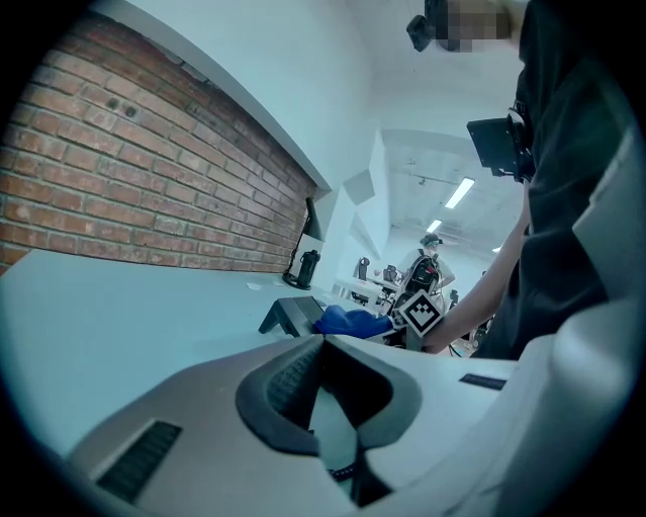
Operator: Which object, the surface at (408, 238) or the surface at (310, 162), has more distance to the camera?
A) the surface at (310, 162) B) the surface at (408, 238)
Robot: B) the surface at (408, 238)
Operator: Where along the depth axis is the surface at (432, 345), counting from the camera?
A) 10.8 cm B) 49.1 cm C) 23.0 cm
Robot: C) 23.0 cm
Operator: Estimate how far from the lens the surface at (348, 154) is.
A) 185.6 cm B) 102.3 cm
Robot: B) 102.3 cm
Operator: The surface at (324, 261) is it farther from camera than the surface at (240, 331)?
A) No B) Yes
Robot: B) Yes
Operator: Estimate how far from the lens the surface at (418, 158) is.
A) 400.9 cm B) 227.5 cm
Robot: B) 227.5 cm
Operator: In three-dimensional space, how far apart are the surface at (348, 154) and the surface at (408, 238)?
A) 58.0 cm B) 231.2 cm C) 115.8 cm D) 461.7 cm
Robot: D) 461.7 cm
